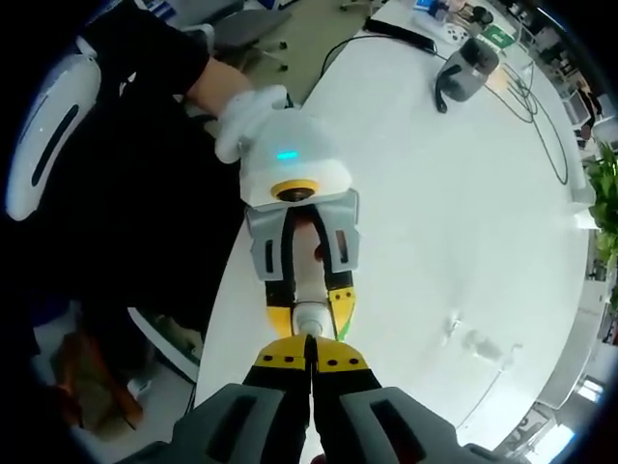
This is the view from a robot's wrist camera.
From the camera's point of view, is the spot at (469, 369) or the bottle located at (311, 314) farther away? Answer in a sentence.
Of the bottle located at (311, 314) and the spot at (469, 369), the one with the larger depth is the spot at (469, 369).
From the bottle located at (311, 314), how far is the spot at (258, 365) in cm? Answer in a sentence.
Between the bottle located at (311, 314) and the spot at (258, 365), the distance is 7.0cm.
At what distance from the camera does the spot at (392, 75) appear in cm? Answer in a sentence.
In this image, the depth of the spot at (392, 75) is roughly 24.6cm.
Please give distance of the spot at (433, 278) from the spot at (298, 188). Answer in cm. Answer in a sentence.
The Euclidean distance from the spot at (433, 278) to the spot at (298, 188) measures 22.6cm.
So how far is the spot at (440, 241) from the spot at (392, 75) in cm? Answer in a sentence.
In the real scene, the spot at (440, 241) and the spot at (392, 75) are separated by 27.9cm, point to point.
Is the spot at (258, 365) nearer the camera than the spot at (322, 220), or is it the reverse? Answer in a sentence.
Of the spot at (258, 365) and the spot at (322, 220), the lower depth value goes to the spot at (258, 365).
How far is the spot at (469, 369) away from the spot at (322, 220) in cm? Answer in a sentence.
Going straight from the spot at (469, 369) to the spot at (322, 220) covers 37.8cm.
